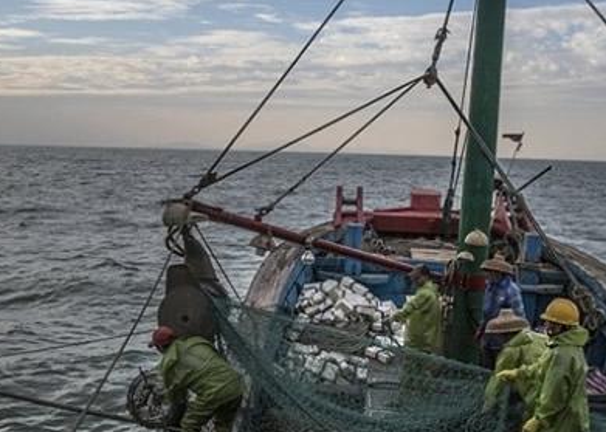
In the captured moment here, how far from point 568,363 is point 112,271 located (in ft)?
75.6

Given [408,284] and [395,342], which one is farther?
[408,284]

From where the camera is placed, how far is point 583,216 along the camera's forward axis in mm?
68435

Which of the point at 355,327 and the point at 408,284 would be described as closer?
the point at 355,327

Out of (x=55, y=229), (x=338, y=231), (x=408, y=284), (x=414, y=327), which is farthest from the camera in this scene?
(x=55, y=229)

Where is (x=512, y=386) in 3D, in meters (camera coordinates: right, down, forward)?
(1.62, 1.33, 6.16)

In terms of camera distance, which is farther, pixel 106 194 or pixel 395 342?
pixel 106 194

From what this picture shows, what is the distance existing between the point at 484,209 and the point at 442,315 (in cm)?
156

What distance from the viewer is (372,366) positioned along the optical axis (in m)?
6.63

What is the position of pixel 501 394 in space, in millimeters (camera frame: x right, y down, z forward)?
(1531, 1382, 6116)

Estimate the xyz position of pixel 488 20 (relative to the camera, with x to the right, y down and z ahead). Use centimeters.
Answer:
(170, -179, 721)

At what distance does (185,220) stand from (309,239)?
1.58 meters

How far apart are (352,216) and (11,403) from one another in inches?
287

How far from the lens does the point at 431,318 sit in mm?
8181

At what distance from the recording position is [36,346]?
16645 mm

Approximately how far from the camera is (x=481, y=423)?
6.09 metres

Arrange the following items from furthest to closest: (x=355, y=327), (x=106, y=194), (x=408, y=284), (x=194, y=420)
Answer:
(x=106, y=194), (x=408, y=284), (x=355, y=327), (x=194, y=420)

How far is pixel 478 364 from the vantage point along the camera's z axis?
786 cm

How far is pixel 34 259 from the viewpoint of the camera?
96.3ft

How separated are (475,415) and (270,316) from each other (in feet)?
5.83

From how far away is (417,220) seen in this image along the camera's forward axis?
16.2 meters

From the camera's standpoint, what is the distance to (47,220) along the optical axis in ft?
147

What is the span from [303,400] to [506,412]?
1616 millimetres
